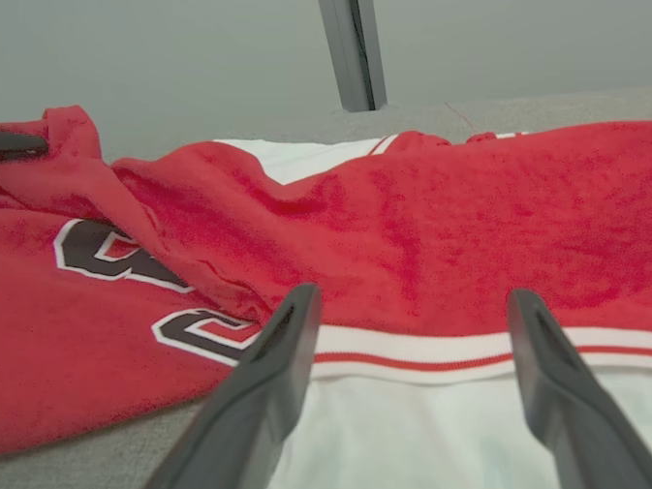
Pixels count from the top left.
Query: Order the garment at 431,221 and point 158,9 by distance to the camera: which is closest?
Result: The closer one is the garment at 431,221.
